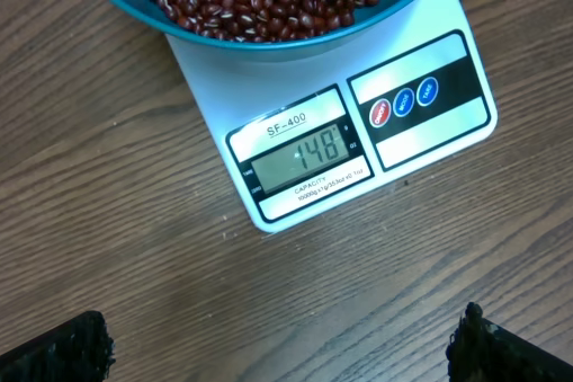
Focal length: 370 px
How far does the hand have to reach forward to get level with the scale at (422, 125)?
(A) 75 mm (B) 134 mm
(B)

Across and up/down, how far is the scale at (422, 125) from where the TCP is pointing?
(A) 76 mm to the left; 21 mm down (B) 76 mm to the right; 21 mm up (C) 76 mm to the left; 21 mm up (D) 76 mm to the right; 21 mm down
(B)

